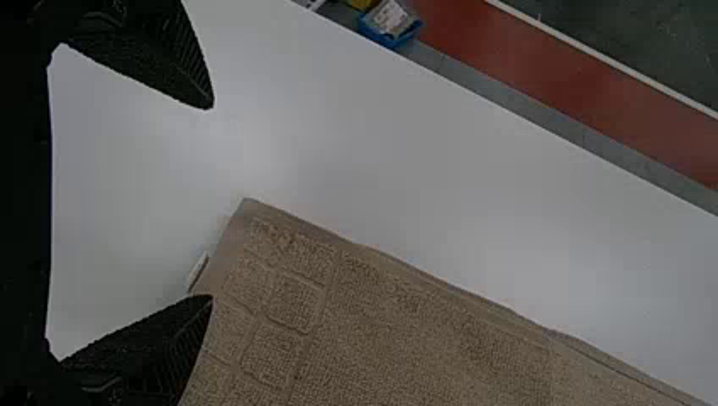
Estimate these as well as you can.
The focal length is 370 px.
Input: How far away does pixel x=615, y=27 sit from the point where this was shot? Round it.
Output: 2.81 m.
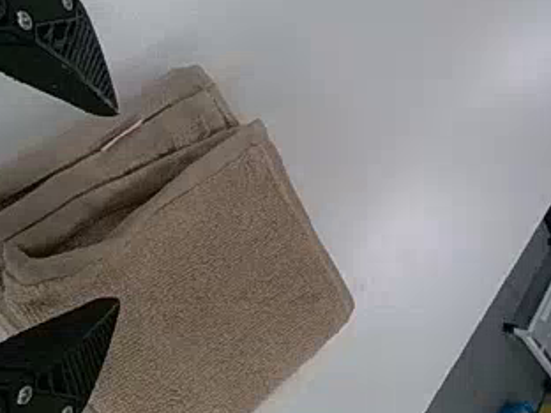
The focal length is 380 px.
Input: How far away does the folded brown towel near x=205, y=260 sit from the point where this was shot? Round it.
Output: 0.23 m.
